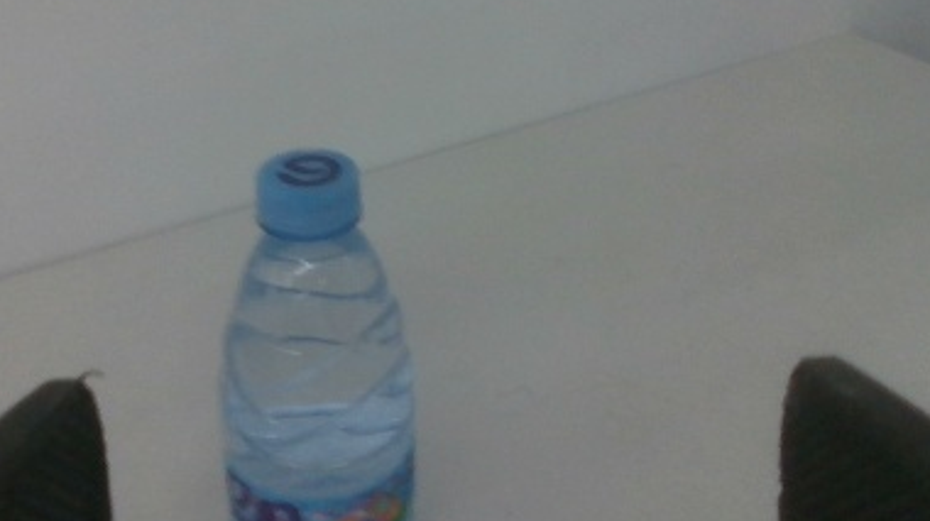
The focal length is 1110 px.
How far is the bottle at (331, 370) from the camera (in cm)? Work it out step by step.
Real size ~ 6.1 cm
Edges: (223, 370), (412, 370)
Apparent size = 412 - 223 = 189 px
Depth = focal length * real size / apparent size = 1110 * 6.1 / 189 = 35.8 cm
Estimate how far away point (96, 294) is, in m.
0.561
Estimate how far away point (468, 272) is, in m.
0.577
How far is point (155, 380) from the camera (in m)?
0.502
